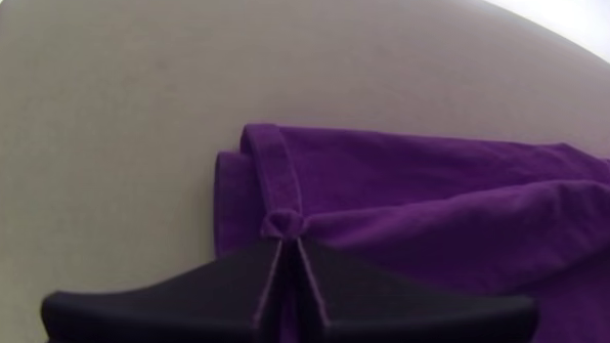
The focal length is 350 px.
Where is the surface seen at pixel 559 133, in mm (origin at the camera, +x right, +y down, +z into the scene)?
(276, -37, 308)

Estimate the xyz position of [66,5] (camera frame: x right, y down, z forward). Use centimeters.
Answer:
(-20.0, -13.8, 22.3)

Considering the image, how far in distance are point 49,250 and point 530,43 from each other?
1.774ft

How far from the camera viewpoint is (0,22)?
20.0 cm

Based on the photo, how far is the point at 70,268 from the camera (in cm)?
15.1

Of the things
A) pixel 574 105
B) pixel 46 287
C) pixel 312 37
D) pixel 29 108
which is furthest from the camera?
pixel 574 105

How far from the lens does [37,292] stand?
139 mm

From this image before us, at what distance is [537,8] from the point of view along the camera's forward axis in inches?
22.48

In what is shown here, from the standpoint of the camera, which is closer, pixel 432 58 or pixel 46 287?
pixel 46 287

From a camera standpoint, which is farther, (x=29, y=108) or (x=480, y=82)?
(x=480, y=82)

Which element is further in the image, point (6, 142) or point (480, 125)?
point (480, 125)

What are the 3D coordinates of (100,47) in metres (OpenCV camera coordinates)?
(-0.148, -0.089, 0.213)

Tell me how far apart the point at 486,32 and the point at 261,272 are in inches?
15.78

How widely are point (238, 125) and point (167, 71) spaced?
0.07 m

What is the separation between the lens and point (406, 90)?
265 mm

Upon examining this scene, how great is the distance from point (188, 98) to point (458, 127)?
20.4 cm

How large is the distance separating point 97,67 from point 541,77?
457mm

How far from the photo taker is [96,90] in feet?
0.65

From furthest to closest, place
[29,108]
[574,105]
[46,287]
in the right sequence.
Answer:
1. [574,105]
2. [29,108]
3. [46,287]

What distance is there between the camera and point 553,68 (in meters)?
0.37

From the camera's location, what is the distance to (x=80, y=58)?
20.5cm

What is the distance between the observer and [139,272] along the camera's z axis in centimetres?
16.2

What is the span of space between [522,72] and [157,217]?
38.9 cm
